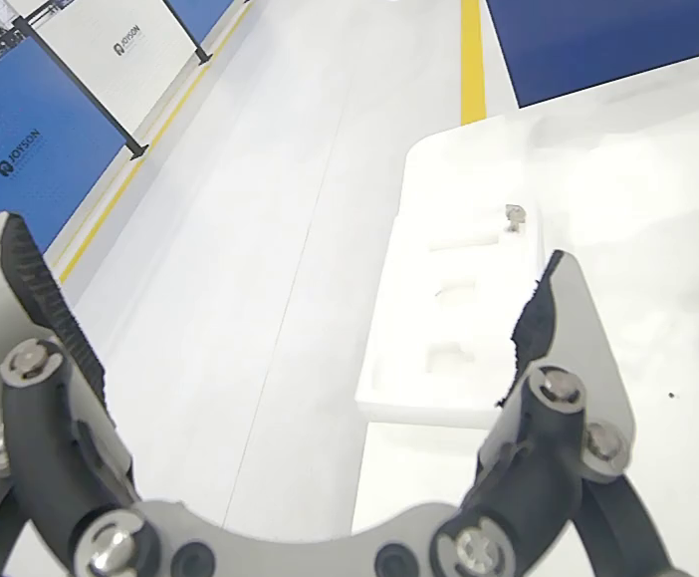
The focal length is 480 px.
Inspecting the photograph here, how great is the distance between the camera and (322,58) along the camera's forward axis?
2958mm

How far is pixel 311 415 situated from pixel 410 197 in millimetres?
800

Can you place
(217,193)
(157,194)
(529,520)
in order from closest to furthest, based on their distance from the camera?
1. (529,520)
2. (217,193)
3. (157,194)

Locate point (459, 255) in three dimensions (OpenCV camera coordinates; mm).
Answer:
(145, -44, 648)

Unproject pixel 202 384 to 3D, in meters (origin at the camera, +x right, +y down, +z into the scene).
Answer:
(-0.512, 0.334, 1.667)

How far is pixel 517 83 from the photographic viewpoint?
0.868 meters

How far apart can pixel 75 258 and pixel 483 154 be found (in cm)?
282.8

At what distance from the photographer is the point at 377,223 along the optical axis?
1749 millimetres

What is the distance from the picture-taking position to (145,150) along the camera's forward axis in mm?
3470

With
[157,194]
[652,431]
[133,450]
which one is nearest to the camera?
[652,431]

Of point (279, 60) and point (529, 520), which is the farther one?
point (279, 60)

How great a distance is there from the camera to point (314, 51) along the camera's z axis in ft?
10.137

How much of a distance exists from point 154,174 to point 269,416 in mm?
2248

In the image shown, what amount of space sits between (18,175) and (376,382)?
2.982m

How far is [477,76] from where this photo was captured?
201.0cm

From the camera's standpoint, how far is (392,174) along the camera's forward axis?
1.883 meters

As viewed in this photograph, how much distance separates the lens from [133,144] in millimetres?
3410

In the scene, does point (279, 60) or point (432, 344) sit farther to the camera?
point (279, 60)

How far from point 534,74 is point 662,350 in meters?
0.564

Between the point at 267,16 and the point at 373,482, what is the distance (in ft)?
15.371

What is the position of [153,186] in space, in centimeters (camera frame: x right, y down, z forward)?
(-127.3, -65.4, 295.4)

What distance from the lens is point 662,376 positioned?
1.583ft

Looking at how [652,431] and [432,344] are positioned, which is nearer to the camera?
[652,431]
